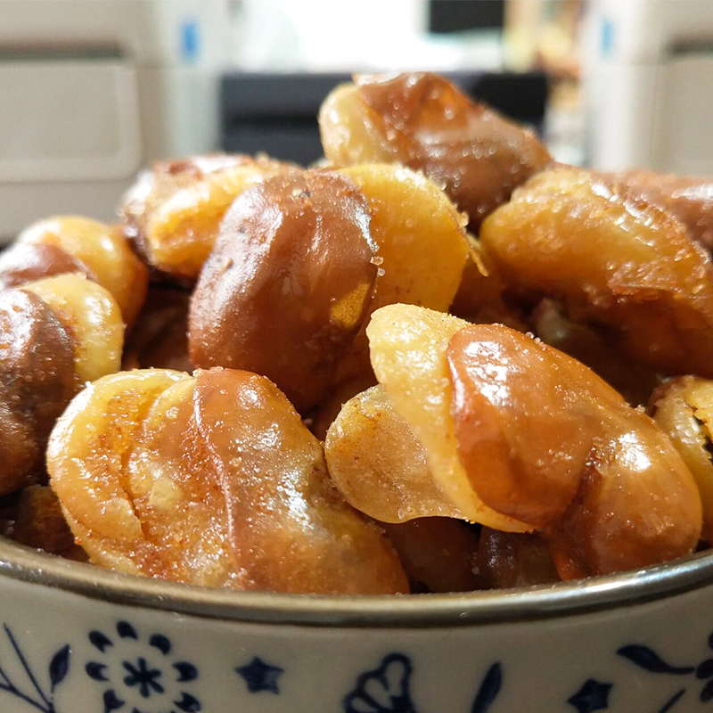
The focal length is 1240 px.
The fried fava bean at <208, 487> sits 79 mm from the camera.
To fit around the fried fava bean at <208, 487>, the fingers should spread 14 mm.
Based on the photo, the length of the fried fava bean at <208, 487> is estimated at 24 mm.
